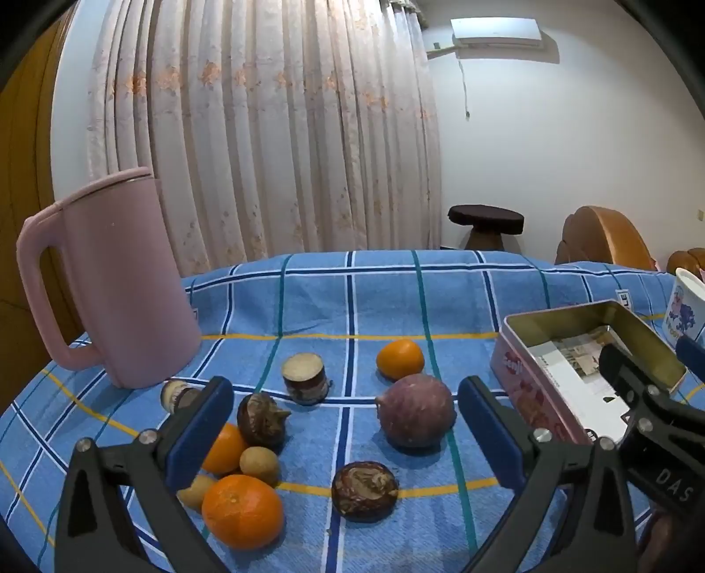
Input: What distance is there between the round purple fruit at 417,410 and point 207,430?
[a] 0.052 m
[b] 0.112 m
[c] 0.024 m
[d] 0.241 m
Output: b
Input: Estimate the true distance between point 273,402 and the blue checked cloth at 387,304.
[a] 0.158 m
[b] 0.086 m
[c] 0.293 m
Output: a
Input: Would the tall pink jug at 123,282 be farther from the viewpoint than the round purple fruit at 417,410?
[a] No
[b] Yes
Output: b
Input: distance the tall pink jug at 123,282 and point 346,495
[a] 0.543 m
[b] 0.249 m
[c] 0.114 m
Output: b
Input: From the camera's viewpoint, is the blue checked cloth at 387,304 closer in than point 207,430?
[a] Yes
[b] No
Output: b
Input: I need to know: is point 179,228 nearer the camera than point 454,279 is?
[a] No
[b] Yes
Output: a
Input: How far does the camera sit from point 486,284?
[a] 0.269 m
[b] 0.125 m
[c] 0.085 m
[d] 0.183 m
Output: a
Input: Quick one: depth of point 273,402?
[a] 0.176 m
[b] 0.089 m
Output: a
